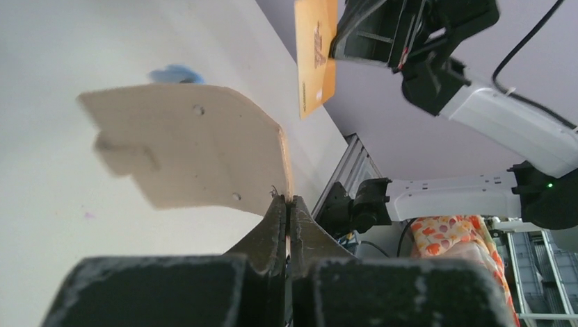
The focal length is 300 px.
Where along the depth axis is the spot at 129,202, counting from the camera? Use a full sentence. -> The z-distance from the camera to the spot at 129,202 is 364 millimeters.
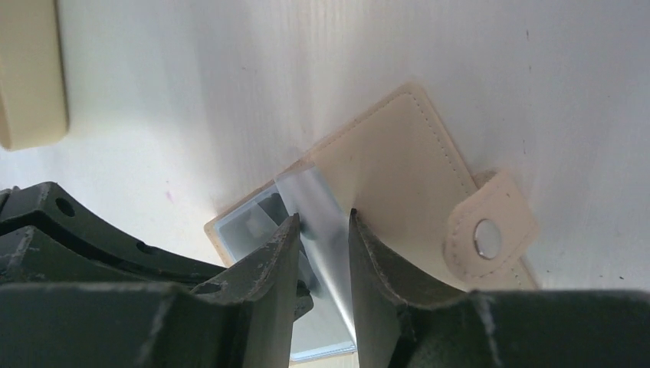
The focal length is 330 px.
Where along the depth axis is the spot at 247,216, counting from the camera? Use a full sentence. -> The z-distance from the camera to the spot at 247,216 is 185 millimeters.
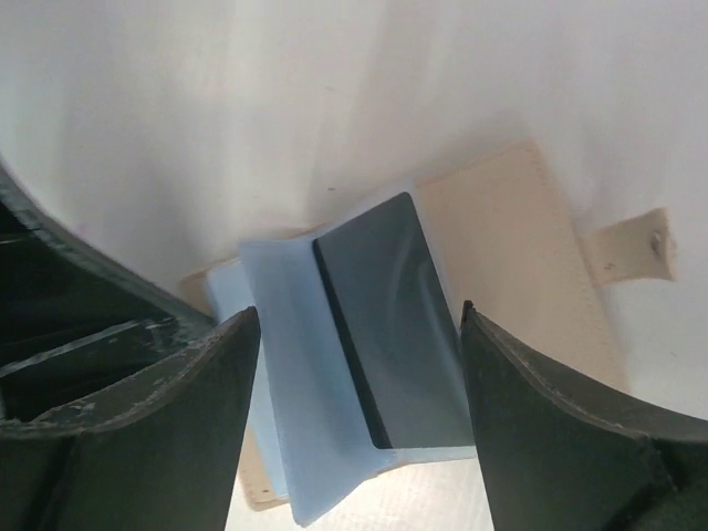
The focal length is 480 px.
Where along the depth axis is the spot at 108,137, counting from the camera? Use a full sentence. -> The z-distance from the camera to the spot at 108,137 is 213 millimeters.
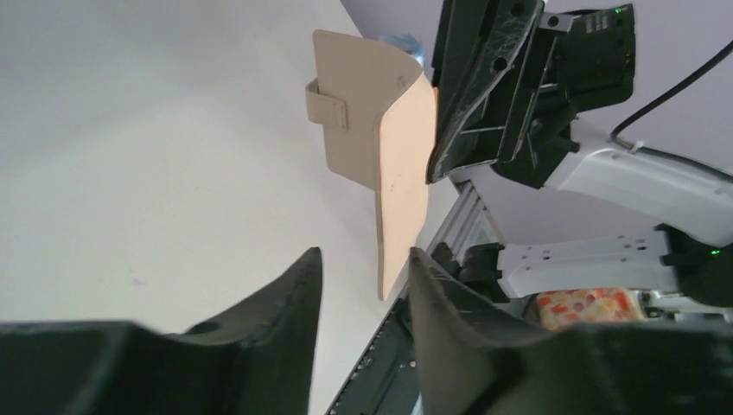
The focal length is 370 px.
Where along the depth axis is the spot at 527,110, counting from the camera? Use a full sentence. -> The z-distance from the camera to the spot at 527,110 is 240 millimeters.
